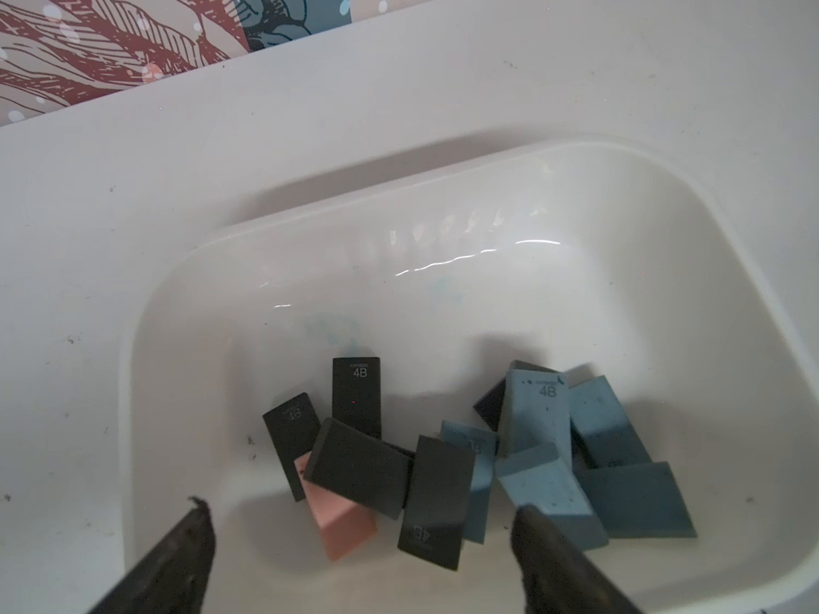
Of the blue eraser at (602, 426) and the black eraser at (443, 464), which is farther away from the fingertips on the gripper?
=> the blue eraser
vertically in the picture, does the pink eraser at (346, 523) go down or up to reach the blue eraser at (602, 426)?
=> up
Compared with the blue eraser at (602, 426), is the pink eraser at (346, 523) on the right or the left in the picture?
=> left
